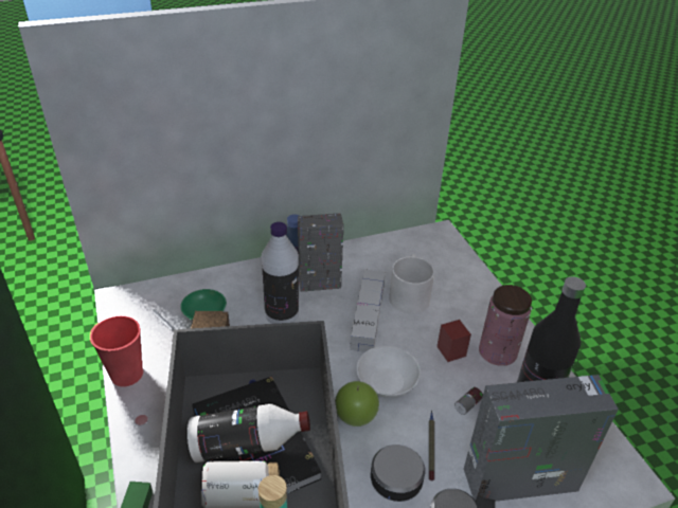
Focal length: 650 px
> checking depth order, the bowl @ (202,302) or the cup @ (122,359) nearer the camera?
The cup.
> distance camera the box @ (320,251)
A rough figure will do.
4 ft.
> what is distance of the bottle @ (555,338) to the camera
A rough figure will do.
3 ft.
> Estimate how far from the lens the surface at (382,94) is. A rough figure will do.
5 ft.
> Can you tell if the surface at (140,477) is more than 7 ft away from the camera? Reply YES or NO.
NO.
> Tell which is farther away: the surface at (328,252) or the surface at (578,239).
The surface at (578,239).
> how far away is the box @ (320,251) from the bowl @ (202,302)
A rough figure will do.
1 ft.
